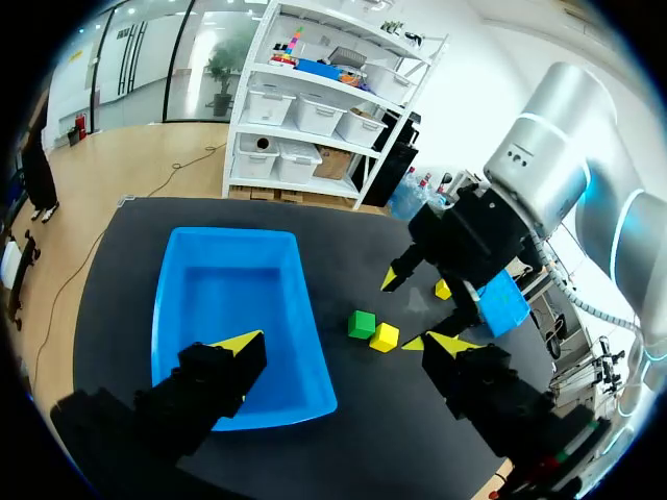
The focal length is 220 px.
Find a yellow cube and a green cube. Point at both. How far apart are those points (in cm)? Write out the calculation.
Yellow cube: at (386, 339), depth ≈ 28.8 cm
Green cube: at (362, 322), depth ≈ 29.3 cm
Offset across the image ≈ 4.2 cm
Depth offset = 29.3 − 28.8 = 0.5 cm
Straight-line distance = √(offset across the image² + depth offset²) = √(4.2² + 0.5²) = 4.2 cm
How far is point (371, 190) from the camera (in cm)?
187.2
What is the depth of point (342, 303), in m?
0.335
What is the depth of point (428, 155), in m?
2.221
